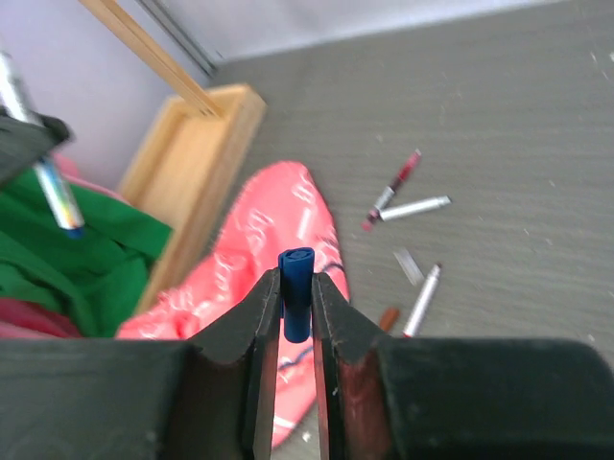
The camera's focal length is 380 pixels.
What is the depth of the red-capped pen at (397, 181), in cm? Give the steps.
Physical span ≈ 11.9 cm
Edges: (364, 228), (419, 151)
Apparent span = √((419 − 364)² + (228 − 151)²) = 95 px
Distance from the camera = focal length × physical span ÷ apparent span = 380 × 11.9 ÷ 95 = 47.6 cm
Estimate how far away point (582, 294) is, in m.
0.32
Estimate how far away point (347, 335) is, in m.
0.08
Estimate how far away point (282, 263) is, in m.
0.14
